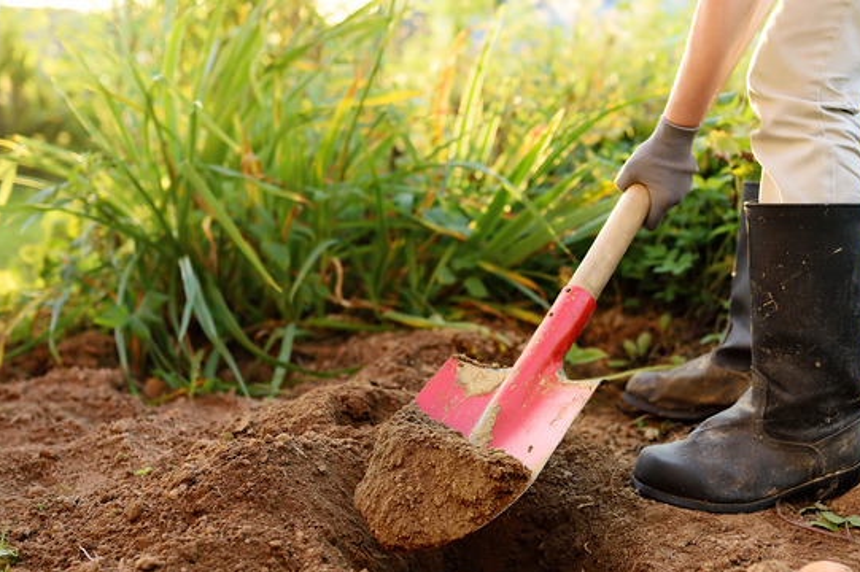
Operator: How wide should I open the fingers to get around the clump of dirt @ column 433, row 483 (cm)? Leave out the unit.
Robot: 18
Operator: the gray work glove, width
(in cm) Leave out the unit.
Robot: 8
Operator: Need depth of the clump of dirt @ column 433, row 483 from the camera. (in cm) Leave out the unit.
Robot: 113
